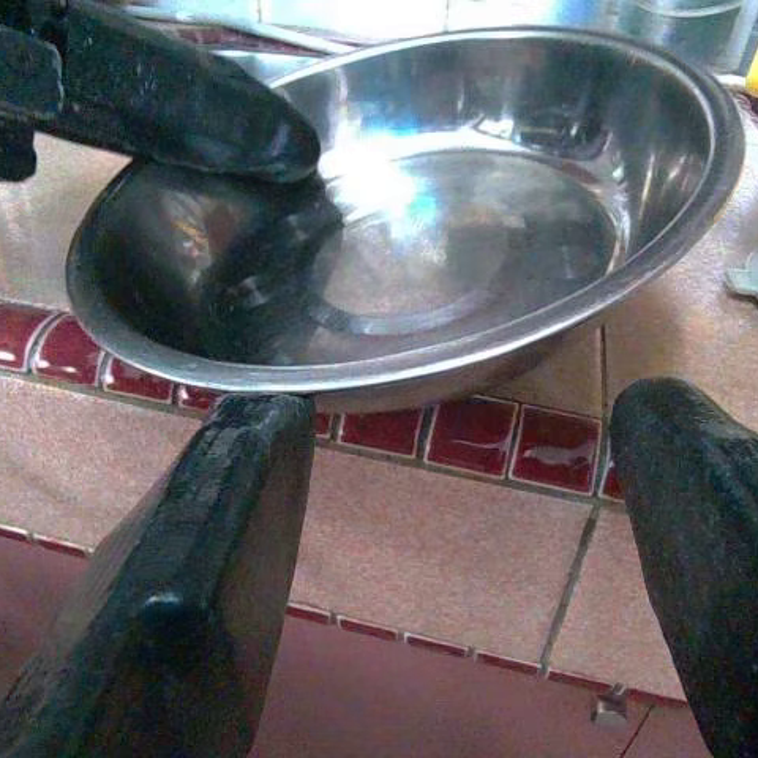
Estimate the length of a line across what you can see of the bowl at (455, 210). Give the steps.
Actual size ~ 13.4 cm
Edge pixels: (73, 306), (743, 138)
Apparent size = sqrt((743 - 73)**2 + (306 - 138)**2) = 691 px
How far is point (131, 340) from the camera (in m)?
0.114
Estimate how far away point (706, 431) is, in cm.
7.7
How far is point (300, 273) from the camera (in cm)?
18.2
